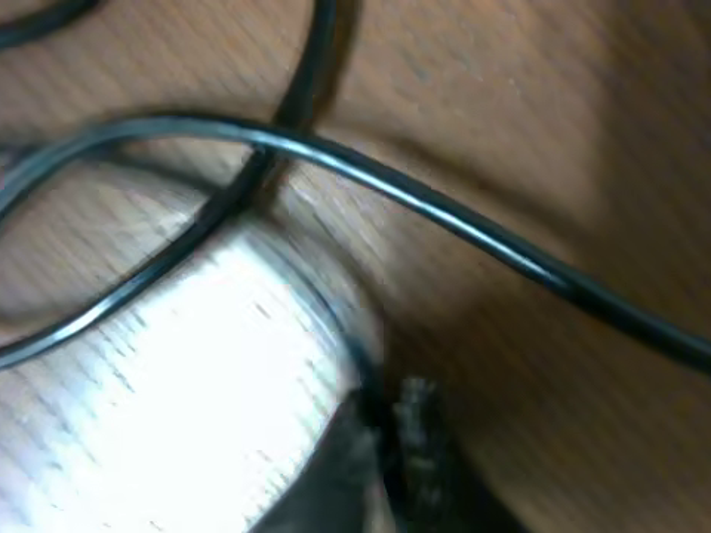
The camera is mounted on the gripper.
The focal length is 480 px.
For this image, determine the depth of the spot at pixel 301,393. (in inches) Return JSON. Answer: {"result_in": 4.0}
How far would I have to move to get from the spot at pixel 175,280 to the spot at pixel 301,393 in a straight line? (in inches) Return JSON. Answer: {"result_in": 1.4}
How far from the spot at pixel 519,58 is the spot at pixel 640,475? (in inches) Return JSON. Answer: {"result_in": 3.4}
